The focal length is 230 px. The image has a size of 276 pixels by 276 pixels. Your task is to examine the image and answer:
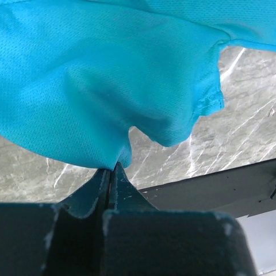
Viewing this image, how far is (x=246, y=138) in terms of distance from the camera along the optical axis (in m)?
0.24

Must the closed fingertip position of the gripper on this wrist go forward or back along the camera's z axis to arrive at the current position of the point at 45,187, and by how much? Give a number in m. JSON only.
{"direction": "forward", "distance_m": 0.041}

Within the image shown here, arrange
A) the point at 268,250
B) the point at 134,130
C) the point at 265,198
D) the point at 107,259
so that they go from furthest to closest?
the point at 268,250 → the point at 265,198 → the point at 134,130 → the point at 107,259

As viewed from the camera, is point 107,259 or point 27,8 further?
point 27,8

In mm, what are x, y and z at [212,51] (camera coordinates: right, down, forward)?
(47, -54, 146)

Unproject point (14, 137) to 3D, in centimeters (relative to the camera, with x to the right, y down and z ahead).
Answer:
(-6.8, 0.0, 11.8)

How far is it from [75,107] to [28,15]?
50 mm

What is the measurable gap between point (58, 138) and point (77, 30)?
5.9 centimetres

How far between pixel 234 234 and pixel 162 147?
0.17 m

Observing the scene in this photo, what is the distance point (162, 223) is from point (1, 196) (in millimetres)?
192

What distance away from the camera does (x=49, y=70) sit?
120 millimetres

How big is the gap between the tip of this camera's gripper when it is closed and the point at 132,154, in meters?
0.05

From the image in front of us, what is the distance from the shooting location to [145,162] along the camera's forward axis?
0.694ft

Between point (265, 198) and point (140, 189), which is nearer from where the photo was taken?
point (140, 189)

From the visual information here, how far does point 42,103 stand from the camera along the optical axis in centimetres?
11.8

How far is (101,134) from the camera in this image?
13.7cm

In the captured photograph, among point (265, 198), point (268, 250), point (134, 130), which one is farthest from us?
point (268, 250)

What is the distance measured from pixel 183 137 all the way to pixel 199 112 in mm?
24

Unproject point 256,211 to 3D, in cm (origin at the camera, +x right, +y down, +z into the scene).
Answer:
(18.5, 11.5, 36.2)

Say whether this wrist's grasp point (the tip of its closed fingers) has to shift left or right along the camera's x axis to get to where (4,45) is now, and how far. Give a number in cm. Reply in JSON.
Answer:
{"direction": "left", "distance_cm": 4.9}

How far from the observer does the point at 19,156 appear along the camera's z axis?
0.16m

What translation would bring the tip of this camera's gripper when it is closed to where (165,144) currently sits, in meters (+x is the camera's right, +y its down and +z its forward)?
(0.037, -0.014, 0.017)

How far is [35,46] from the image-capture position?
0.11 meters

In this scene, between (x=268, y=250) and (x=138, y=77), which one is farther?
(x=268, y=250)

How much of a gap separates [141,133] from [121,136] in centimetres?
3.5

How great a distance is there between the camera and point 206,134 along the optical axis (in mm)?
216

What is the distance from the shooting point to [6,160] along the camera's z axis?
160 mm
